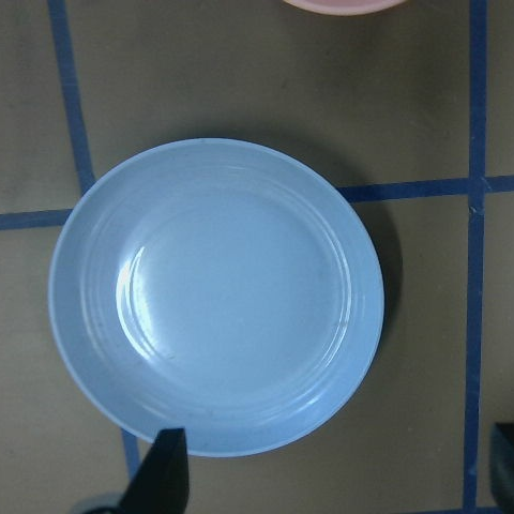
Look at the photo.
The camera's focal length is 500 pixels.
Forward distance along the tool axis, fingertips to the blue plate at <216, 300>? 0.159 m.
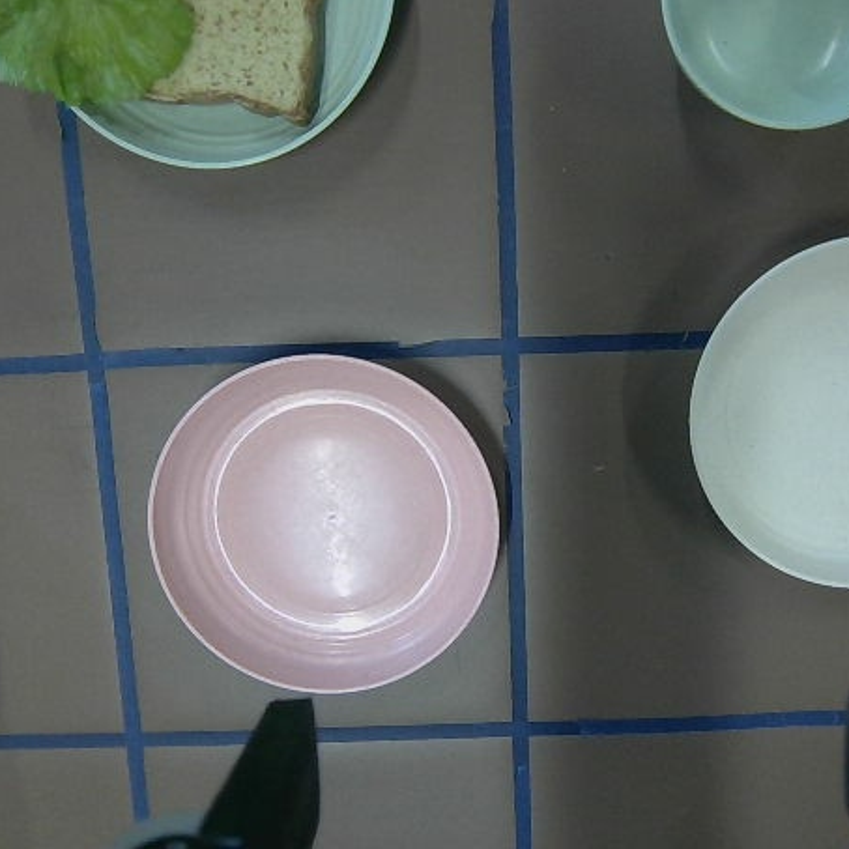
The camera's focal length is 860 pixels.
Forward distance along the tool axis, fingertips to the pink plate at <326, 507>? 0.354 m.
